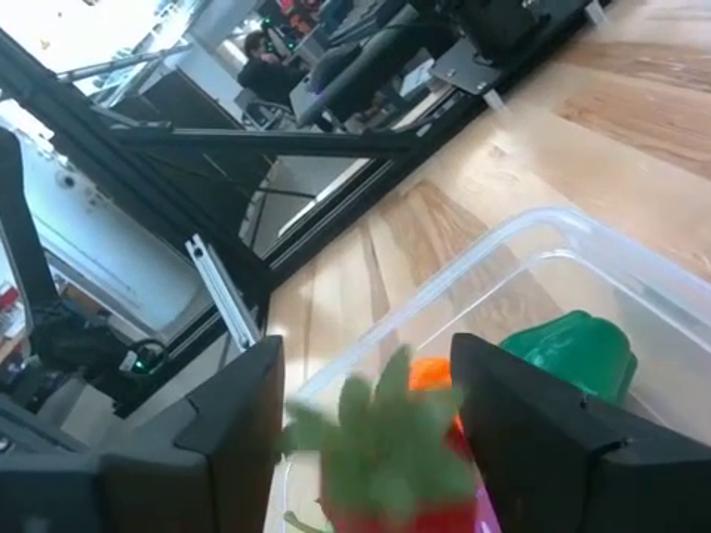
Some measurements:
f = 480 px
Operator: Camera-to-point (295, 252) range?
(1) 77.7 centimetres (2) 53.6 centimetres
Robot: 2
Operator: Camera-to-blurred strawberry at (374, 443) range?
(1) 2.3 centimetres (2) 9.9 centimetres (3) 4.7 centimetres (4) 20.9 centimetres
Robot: 2
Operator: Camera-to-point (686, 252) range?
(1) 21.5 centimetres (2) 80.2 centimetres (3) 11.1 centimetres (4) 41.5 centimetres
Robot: 1
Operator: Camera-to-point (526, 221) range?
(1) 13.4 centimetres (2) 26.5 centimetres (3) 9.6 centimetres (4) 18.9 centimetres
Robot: 4
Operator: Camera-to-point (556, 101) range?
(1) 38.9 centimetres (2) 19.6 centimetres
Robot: 1
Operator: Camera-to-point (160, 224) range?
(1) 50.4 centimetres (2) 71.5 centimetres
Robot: 1
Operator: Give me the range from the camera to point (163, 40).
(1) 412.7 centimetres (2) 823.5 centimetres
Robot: 1
